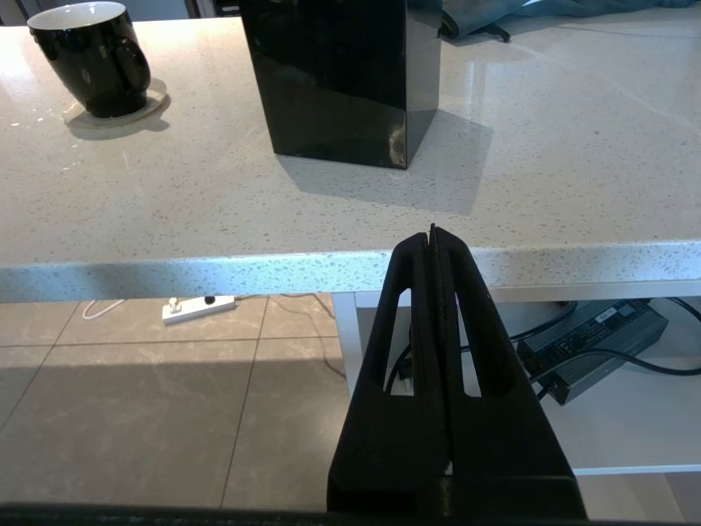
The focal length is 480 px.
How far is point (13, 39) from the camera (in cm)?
68.9
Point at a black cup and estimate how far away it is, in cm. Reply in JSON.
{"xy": [82, 31], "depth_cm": 43.0}
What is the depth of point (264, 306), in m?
1.36
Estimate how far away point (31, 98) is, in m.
0.54
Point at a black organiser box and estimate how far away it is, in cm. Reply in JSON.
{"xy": [345, 53], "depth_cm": 33.3}
